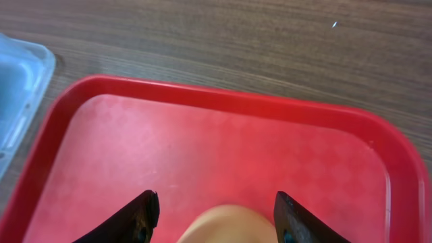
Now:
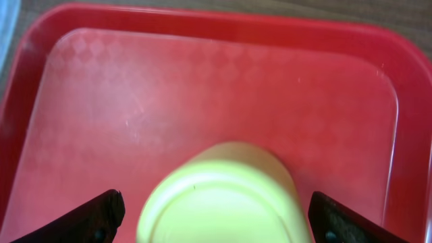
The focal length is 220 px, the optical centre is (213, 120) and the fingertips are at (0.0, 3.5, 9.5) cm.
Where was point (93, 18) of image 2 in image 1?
[116, 87]
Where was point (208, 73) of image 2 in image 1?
[215, 140]
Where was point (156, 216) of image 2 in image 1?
out of view
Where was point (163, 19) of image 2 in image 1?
[176, 91]
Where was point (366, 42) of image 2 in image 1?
[354, 121]
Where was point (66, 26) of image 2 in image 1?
[92, 92]
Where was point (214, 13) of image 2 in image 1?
[222, 90]
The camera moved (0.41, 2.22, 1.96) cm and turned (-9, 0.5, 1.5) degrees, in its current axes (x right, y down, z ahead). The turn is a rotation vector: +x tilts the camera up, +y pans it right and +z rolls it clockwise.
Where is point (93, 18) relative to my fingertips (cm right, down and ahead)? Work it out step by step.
In image 1: (116, 87)
Lens distortion: small
With the camera's turn undone = (116, 87) rotated by (9, -0.5, -1.5) degrees = (109, 53)
Shift in y = 53 - 18 = 35 px
Pixels from centre = 53 - 120 = -67 px
Depth = (focal length · move down - pixels from centre · move ahead) / shift = (220 · 2.22 - (-67) · 1.96) / 35 = (488.4 - (-131.32)) / 35 = 619.72 / 35 = 17.7 cm
Right of the camera ≈ -9.8 cm
Down from the camera ≈ -8.4 cm
Offset = (right, down, depth) - fingertips = (-9.8, -8.4, 17.7) - (0.0, 3.5, 9.5) = (-9.8, -11.9, 8.2) cm
If I closed now, would that point be between the fingertips? no
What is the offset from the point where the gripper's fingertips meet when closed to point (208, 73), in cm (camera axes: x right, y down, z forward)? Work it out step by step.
In image 1: (215, 140)
Lens distortion: small
With the camera's turn undone = (215, 140) rotated by (9, -0.5, -1.5) degrees = (213, 105)
Shift in y = 105 - 73 = 32 px
Pixels from centre = 105 - 120 = -15 px
Depth = (focal length · move down - pixels from centre · move ahead) / shift = (220 · 2.22 - (-15) · 1.96) / 32 = (488.4 - (-29.4)) / 32 = 517.8 / 32 = 16.2 cm
Right of the camera = (x - centre x) · depth / focal length = (208 - 213) · 16.2 / 220 = -0.4 cm
Down from the camera = (y - centre y) · depth / focal length = (73 - 120) · 16.2 / 220 = -3.5 cm
Offset = (right, down, depth) - fingertips = (-0.4, -3.5, 16.2) - (0.0, 3.5, 9.5) = (-0.4, -7.0, 6.7) cm
If I closed now, would that point be between the fingertips? no
